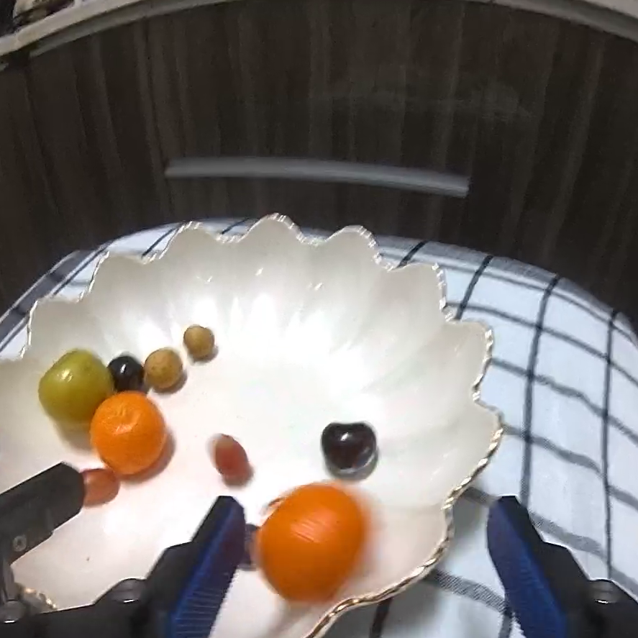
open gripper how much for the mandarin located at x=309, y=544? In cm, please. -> 3.8
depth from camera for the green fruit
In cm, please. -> 20.8
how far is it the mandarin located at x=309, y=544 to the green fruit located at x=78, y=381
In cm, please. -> 16.2
